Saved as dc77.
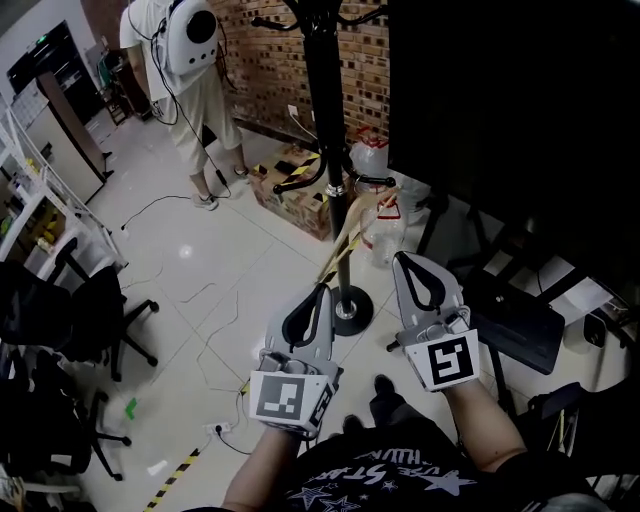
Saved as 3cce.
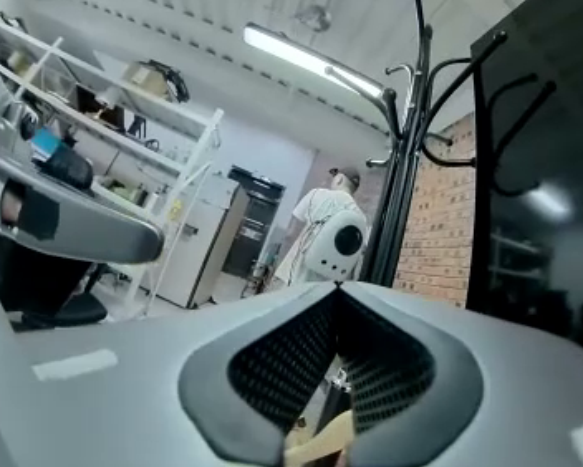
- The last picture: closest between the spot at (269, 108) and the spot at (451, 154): the spot at (451, 154)
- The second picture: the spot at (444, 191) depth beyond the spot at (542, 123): 1.2 m
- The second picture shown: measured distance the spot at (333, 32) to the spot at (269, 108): 1.0 m
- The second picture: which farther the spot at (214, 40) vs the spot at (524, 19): the spot at (214, 40)
